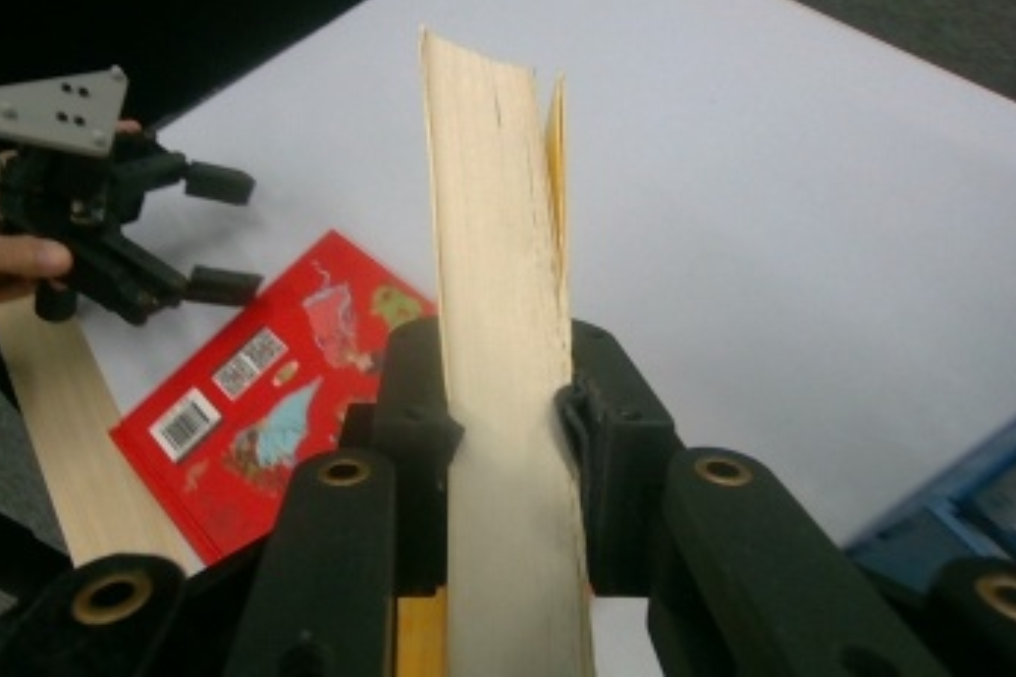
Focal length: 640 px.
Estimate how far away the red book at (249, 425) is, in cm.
33.7
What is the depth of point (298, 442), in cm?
33.0
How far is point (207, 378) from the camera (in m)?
0.36
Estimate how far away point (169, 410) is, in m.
0.36
